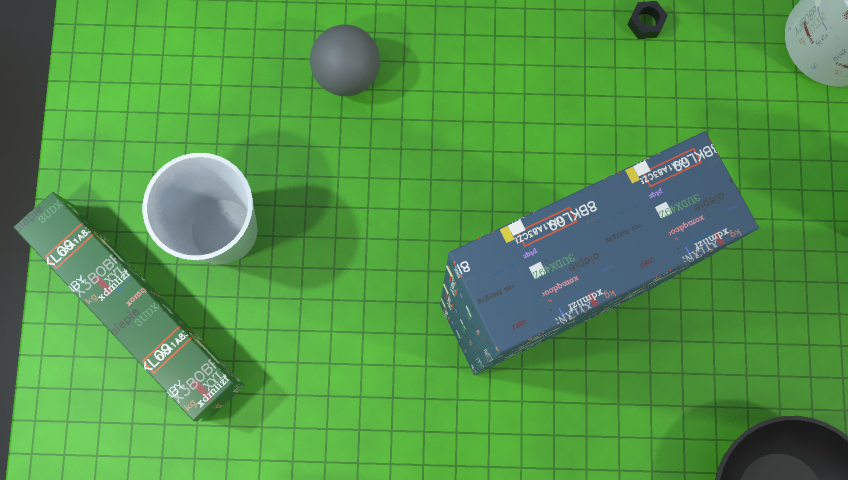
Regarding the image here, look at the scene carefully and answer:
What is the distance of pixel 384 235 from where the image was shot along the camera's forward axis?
0.730 metres

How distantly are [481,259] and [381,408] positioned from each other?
250mm

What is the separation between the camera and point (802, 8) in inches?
28.46

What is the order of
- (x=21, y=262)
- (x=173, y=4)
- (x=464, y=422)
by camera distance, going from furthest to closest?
1. (x=21, y=262)
2. (x=173, y=4)
3. (x=464, y=422)

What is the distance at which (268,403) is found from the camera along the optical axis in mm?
706

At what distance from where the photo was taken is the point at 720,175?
50.1 cm

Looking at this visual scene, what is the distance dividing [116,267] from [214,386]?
111mm

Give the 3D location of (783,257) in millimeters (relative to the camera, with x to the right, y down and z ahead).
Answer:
(275, 13, 728)

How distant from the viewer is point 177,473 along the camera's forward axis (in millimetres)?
697

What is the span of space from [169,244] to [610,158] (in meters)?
0.338

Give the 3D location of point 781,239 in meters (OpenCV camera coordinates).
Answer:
(0.274, 0.000, 0.731)

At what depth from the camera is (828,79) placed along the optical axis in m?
0.738

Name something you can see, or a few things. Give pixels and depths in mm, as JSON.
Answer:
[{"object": "cup", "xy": [201, 209], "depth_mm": 730}, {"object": "box", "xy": [591, 251], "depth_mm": 493}]

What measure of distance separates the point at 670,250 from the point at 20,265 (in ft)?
4.639

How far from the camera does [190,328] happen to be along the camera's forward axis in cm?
71.2

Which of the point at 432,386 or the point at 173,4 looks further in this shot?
the point at 173,4

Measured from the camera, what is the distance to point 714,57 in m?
0.758

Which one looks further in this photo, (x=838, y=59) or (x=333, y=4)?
(x=333, y=4)
